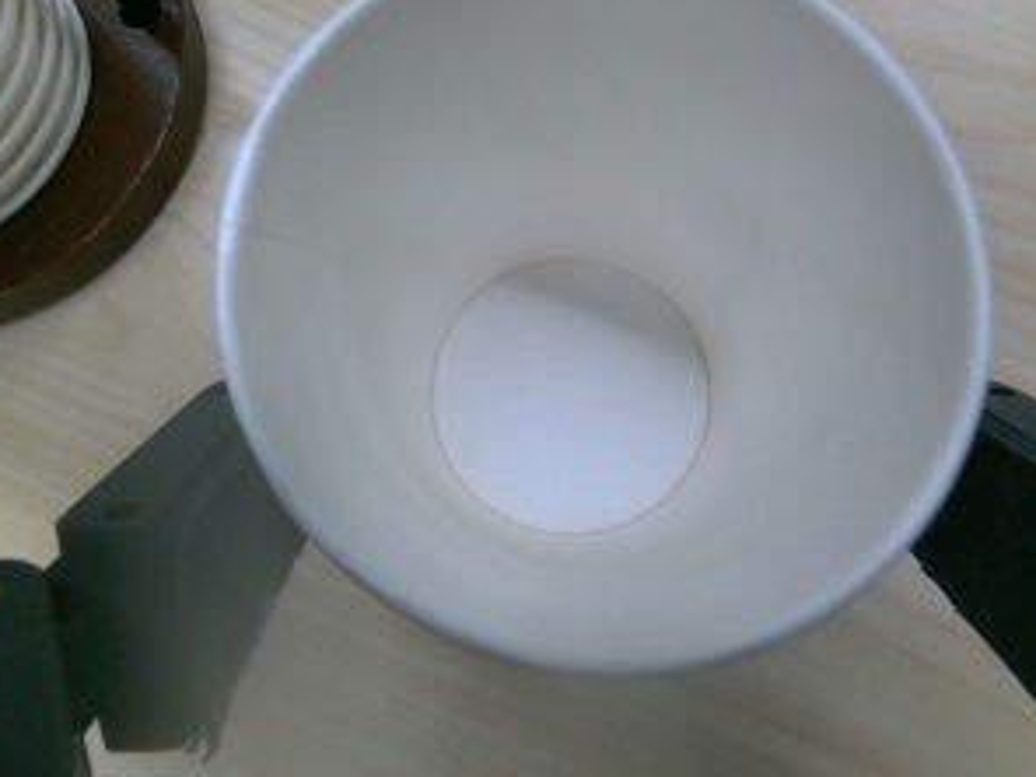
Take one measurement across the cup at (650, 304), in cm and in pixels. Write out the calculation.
Real size ~ 6.8 cm
Edges: (218, 304), (985, 304)
Size in the image = 985 - 218 = 767 px
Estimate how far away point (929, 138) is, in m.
0.072
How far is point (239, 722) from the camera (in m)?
0.138
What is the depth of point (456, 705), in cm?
13.8
